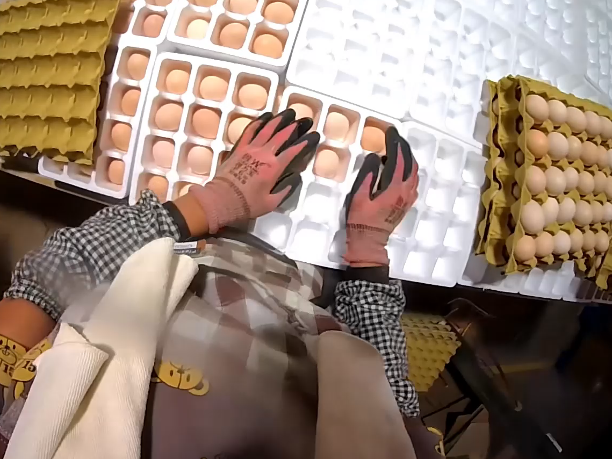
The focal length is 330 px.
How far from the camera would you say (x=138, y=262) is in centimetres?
20.1

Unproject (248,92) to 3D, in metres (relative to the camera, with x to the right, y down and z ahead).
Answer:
(-0.081, -0.197, 0.441)

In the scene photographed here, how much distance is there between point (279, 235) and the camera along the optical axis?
52.4 centimetres

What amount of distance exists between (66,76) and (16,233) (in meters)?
1.293

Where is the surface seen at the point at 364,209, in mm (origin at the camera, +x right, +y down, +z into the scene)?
(69, -24, 389)

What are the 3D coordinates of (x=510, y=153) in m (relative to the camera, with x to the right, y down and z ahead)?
(0.315, -0.106, 0.422)

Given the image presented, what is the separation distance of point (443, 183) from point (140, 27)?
56.3cm

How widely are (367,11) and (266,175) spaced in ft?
1.105

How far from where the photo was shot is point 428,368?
1205 mm

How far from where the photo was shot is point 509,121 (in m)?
0.407

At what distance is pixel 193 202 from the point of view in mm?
359

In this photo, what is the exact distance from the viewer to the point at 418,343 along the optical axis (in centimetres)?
114.9

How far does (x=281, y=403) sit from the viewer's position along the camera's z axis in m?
0.180

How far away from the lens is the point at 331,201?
513mm

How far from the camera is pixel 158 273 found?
0.193m

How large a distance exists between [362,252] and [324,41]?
0.330 meters

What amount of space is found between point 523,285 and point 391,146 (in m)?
0.453

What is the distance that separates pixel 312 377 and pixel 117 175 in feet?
1.432
